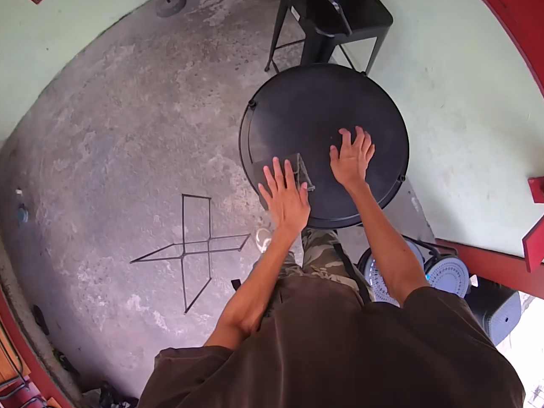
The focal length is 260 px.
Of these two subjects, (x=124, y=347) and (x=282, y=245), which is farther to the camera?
(x=124, y=347)

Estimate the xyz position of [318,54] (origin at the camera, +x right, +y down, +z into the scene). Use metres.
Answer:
(0.146, -0.510, 0.765)

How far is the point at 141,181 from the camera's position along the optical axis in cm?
138.5

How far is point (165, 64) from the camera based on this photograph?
54.16 inches

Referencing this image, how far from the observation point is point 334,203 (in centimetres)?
65.7

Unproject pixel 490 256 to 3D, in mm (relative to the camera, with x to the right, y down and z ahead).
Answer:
(1090, 248, 942)

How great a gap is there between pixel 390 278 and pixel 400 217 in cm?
120.1

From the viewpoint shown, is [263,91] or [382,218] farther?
[263,91]

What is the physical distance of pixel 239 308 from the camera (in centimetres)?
39.7

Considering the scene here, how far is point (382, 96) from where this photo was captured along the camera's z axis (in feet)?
2.113

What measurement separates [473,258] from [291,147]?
3.952ft

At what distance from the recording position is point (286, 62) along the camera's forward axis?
1403mm

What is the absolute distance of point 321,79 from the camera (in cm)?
63.1

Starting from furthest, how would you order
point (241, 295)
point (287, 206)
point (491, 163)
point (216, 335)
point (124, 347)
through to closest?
point (124, 347)
point (491, 163)
point (287, 206)
point (241, 295)
point (216, 335)

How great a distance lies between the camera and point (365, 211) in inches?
18.75

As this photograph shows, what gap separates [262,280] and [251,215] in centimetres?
96.4

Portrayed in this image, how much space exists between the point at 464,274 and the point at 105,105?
7.336ft

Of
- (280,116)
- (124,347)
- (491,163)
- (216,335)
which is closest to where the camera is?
(216,335)

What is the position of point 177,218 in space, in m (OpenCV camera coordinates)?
(-0.528, 0.077, 1.379)

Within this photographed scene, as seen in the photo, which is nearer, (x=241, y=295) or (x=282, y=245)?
(x=241, y=295)

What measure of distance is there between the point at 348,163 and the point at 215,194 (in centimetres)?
96.6

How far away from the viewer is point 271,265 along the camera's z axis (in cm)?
46.5

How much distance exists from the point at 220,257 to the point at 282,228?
0.920 metres
